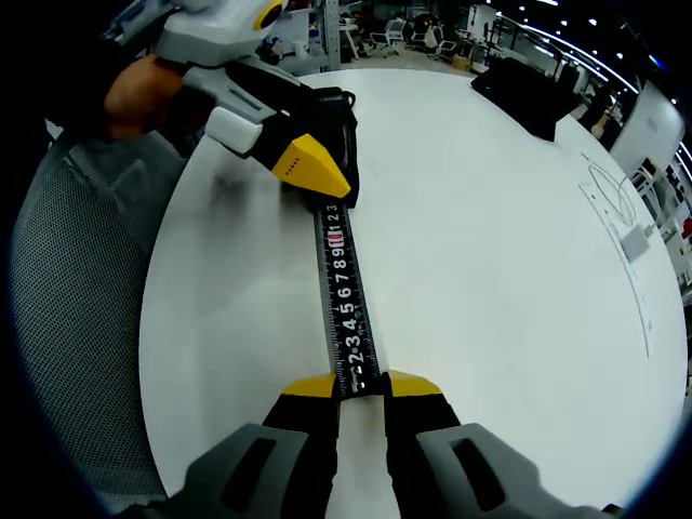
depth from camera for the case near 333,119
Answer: about 12.7 centimetres
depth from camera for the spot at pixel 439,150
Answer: about 22.1 centimetres
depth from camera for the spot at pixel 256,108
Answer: about 10.8 centimetres
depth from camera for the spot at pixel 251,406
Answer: about 11.5 centimetres
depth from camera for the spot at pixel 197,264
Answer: about 16.3 centimetres
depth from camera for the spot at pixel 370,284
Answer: about 15.2 centimetres
